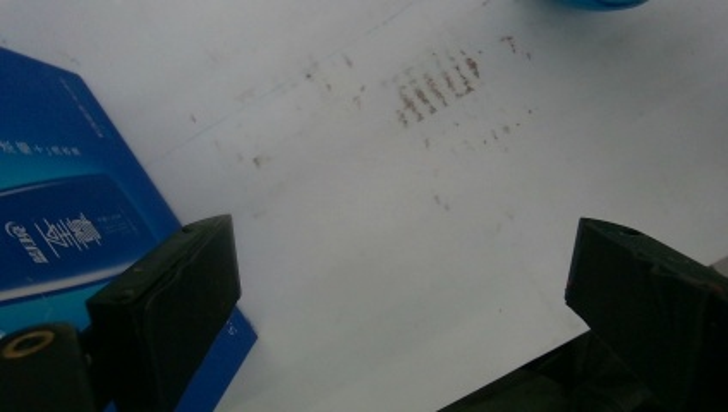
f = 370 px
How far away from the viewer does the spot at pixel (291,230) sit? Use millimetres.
297 millimetres
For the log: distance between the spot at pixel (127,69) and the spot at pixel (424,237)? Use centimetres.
26.2 centimetres
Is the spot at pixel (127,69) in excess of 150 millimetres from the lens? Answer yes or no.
yes
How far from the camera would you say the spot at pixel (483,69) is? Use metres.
0.284 metres
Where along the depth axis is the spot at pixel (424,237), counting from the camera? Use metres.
0.299 metres
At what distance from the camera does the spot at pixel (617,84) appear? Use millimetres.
287 millimetres
